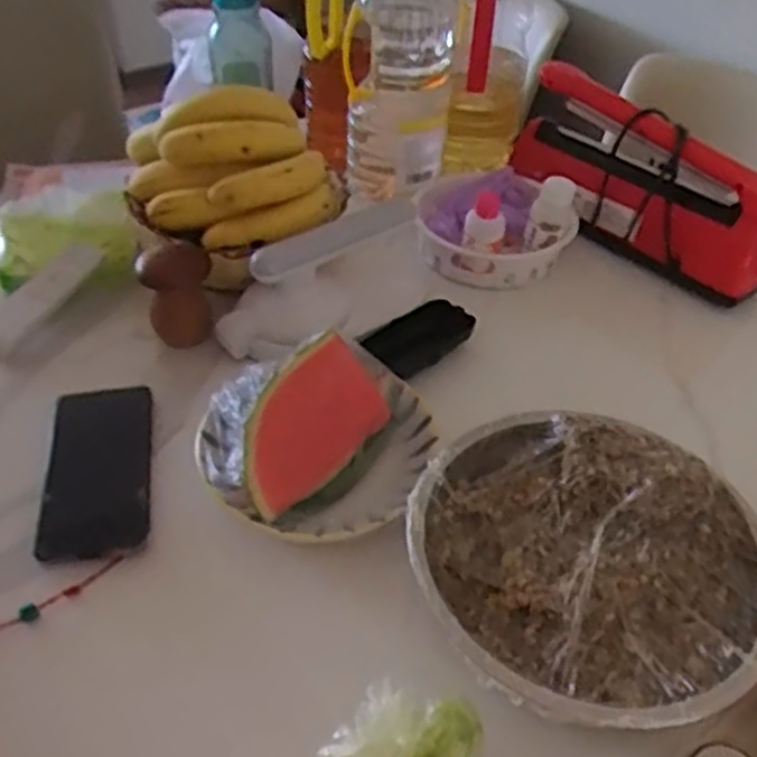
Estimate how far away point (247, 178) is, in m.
0.672
